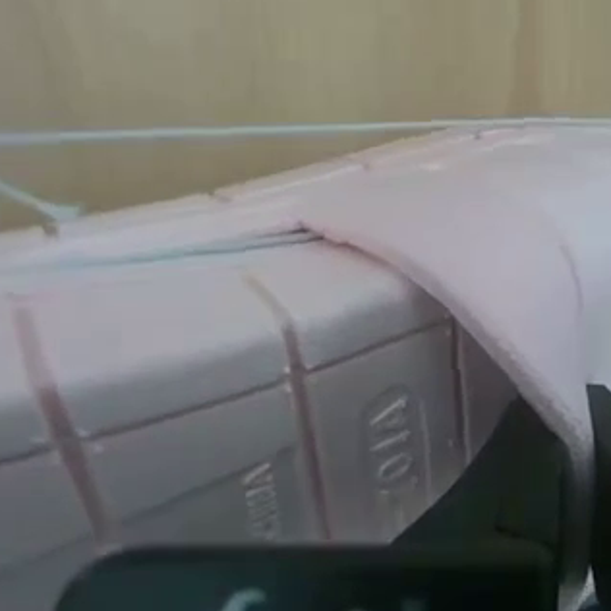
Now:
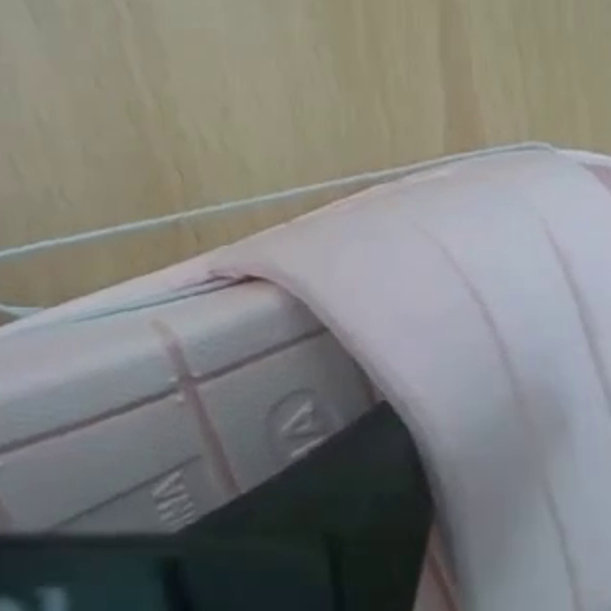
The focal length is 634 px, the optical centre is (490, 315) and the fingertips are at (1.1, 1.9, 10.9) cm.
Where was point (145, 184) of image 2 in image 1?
[220, 93]
